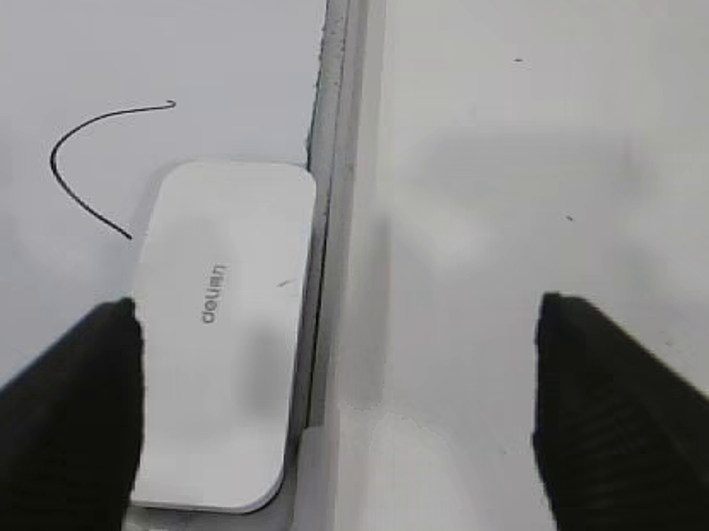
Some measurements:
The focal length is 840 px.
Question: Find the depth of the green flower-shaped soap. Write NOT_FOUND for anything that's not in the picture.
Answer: NOT_FOUND

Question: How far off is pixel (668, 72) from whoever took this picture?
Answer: It's roughly 418 mm from the lens.

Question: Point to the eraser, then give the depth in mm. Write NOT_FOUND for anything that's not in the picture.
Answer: (222, 326), 296 mm

